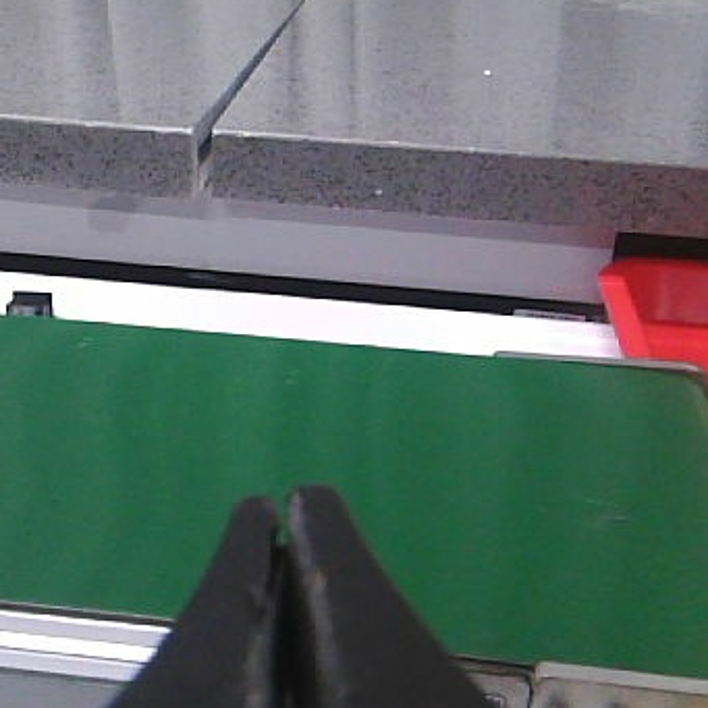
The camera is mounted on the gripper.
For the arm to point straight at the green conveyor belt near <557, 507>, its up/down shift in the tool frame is 3.7 inches down.
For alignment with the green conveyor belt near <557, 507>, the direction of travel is right.
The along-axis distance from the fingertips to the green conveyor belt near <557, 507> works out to 6.4 inches.
